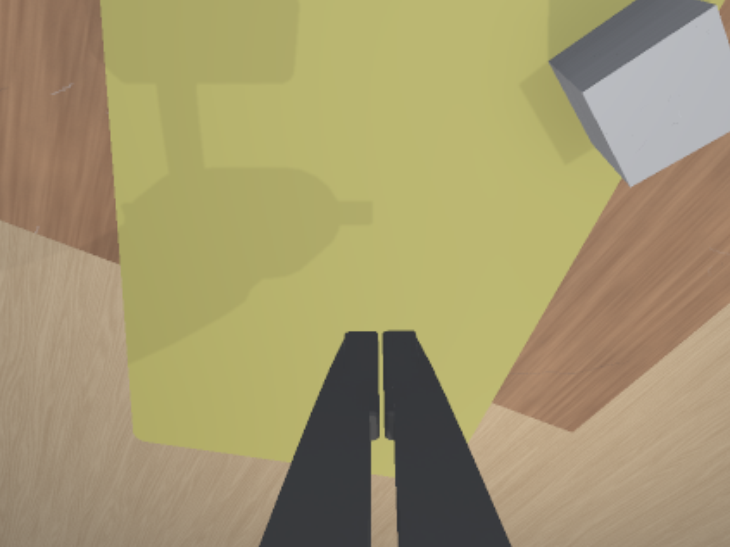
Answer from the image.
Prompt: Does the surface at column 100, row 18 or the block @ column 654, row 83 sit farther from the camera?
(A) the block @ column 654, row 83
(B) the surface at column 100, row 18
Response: B

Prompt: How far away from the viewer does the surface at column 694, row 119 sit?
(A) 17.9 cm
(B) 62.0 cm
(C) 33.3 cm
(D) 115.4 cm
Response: A

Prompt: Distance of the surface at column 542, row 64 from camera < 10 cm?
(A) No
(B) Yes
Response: A

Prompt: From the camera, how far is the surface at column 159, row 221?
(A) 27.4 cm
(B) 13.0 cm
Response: A

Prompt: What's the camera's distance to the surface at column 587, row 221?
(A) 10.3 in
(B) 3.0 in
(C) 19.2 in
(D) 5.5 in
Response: A

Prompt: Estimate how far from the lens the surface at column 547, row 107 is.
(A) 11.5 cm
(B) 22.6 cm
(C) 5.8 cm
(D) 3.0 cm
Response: B

